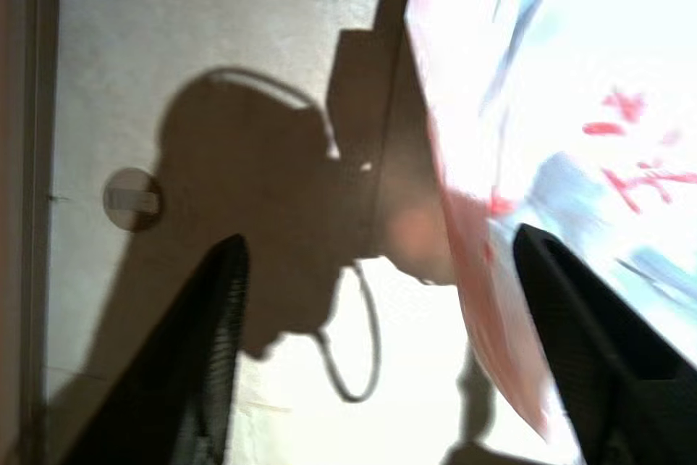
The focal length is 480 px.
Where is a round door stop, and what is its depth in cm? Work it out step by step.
Position in the image: (129, 199)
Endpoints: (133, 167), (133, 232)
Apparent span = 232 - 167 = 65 px
Physical span ≈ 6.2 cm
Distance = focal length · physical span / apparent span = 480 · 6.2 / 65 = 45.8 cm
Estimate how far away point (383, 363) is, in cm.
45.7
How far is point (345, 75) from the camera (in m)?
0.417
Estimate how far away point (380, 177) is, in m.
0.432
